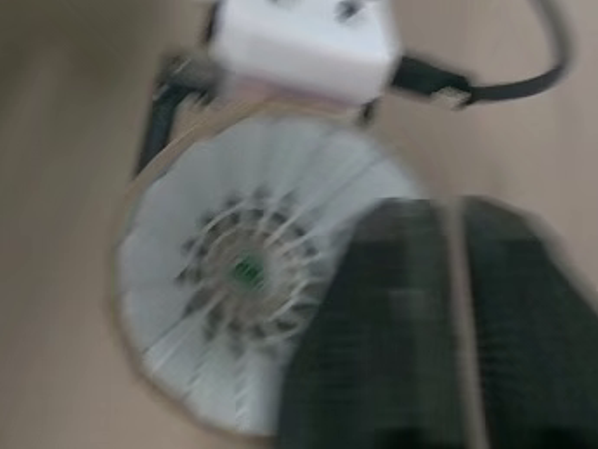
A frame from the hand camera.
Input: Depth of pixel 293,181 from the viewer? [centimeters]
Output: I'd say 15.5 cm.
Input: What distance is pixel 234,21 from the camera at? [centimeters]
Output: 16.8 cm or so.
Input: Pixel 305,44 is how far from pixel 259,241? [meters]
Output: Around 0.054 m, point to point.
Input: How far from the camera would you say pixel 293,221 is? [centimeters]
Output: Maybe 15.5 cm.
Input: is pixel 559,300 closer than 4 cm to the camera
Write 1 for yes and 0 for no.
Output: 0
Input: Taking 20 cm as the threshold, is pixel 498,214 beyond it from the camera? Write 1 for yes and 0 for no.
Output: 0
